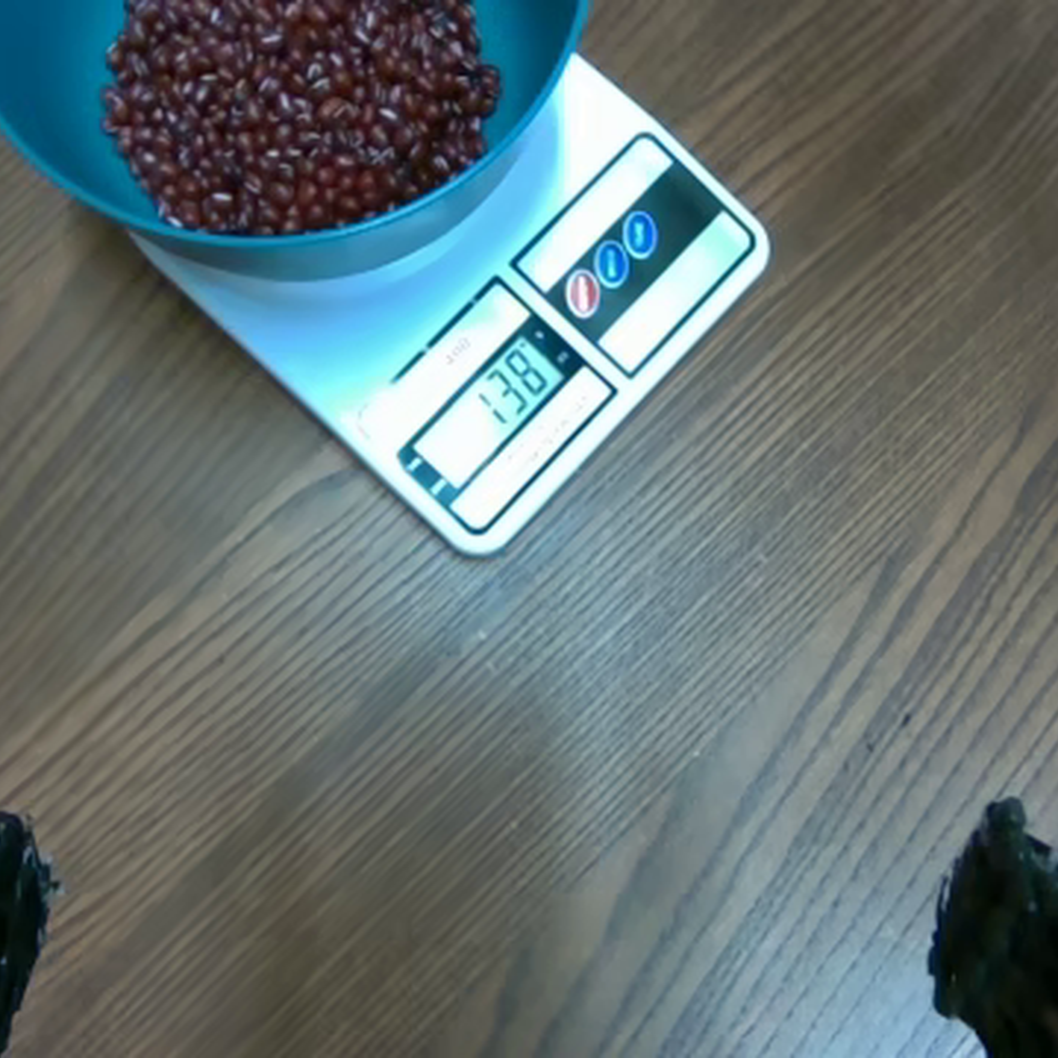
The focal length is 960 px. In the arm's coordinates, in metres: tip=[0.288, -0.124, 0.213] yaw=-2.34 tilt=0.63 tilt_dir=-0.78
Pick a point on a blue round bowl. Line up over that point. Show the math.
Blue round bowl: at (51, 101)
Spot straight below the gripper: (500, 752)
Offset right in the picture ~ -0.129 m
Offset up in the picture ~ 0.184 m
Picture right, in the arm's axes = (cos(yaw), sin(yaw)) = (cos(-2.34), sin(-2.34)) = (-0.696, -0.718)
Picture up, in the arm's axes = (-sin(yaw), cos(yaw)) = (0.718, -0.696)
Move = offset right * picture right + offset up * picture up = -0.129 * (-0.696, -0.718) + 0.184 * (0.718, -0.696) = (0.222, -0.035) m
Goal = tip + move = (0.288, -0.124) + (0.222, -0.035) = (0.510, -0.159) m
Length of the move = sqrt(0.222**2 + (-0.035)**2) = 0.225 m
Lined up to begin with (within 0.02 m)? 0.225 >= 0.02, so no
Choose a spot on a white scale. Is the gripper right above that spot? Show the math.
White scale: at (477, 354)
Spot straight below the gripper: (500, 752)
Offset right in the picture ~ -0.009 m
Offset up in the picture ~ 0.128 m
Picture right, in the arm's axes = (cos(yaw), sin(yaw)) = (cos(-2.34), sin(-2.34)) = (-0.696, -0.718)
Picture up, in the arm's axes = (-sin(yaw), cos(yaw)) = (0.718, -0.696)
Move = offset right * picture right + offset up * picture up = -0.009 * (-0.696, -0.718) + 0.128 * (0.718, -0.696) = (0.098, -0.083) m
Goal = tip + move = (0.288, -0.124) + (0.098, -0.083) = (0.386, -0.207) m
Length of the move = sqrt(0.098**2 + (-0.083)**2) = 0.128 m
Lined up (within 0.02 m)? 0.128 >= 0.02, so no
